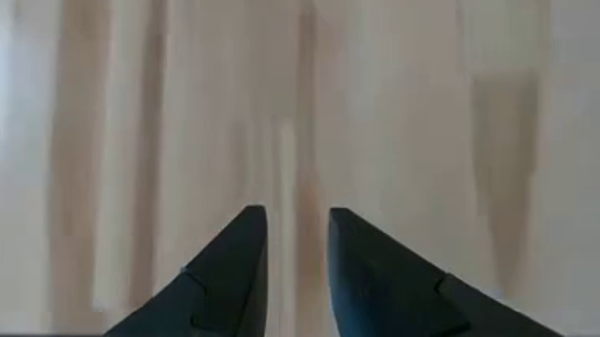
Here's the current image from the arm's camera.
Looking through the camera, pixel x=82, y=196 is about 12.7 in away.
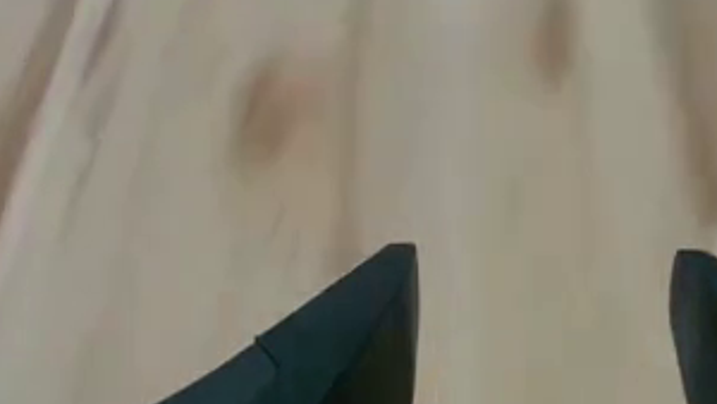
Looking through the camera, pixel x=665, y=178 is about 10.8 in away.
